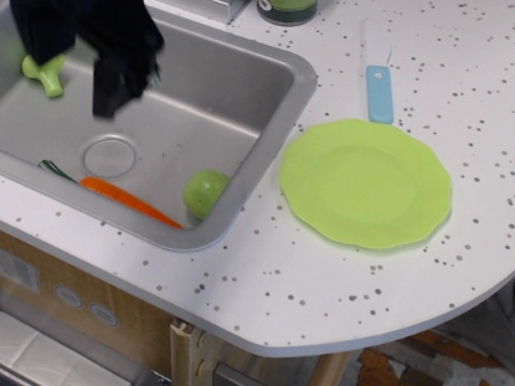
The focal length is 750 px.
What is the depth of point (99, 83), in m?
0.354
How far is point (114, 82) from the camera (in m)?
0.345
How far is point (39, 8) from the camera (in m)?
0.373
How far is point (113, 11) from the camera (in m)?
0.339
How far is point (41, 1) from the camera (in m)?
0.371
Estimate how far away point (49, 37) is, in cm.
39.4
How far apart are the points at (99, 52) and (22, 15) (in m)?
0.053
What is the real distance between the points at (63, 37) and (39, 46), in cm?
1.7
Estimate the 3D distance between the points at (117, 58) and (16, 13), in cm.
7.0
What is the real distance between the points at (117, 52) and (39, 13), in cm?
5.8
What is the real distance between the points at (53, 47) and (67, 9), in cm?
6.7
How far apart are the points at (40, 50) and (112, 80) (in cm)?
6.9
